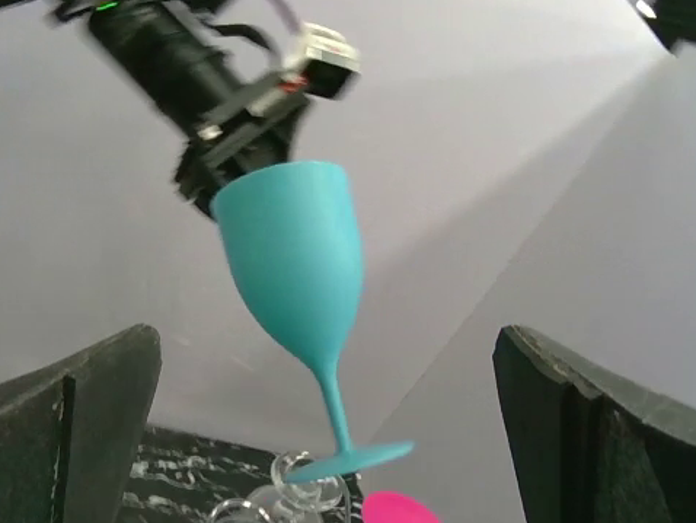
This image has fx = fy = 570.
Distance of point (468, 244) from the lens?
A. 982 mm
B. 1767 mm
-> A
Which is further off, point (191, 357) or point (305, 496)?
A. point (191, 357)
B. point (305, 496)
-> A
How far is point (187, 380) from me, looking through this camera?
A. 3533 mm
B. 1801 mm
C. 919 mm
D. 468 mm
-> C
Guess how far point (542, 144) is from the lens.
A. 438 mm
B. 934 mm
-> B
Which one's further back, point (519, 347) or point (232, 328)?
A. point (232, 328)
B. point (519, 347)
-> A
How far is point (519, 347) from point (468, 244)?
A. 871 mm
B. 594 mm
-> A
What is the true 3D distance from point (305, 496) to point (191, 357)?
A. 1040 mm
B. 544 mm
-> B
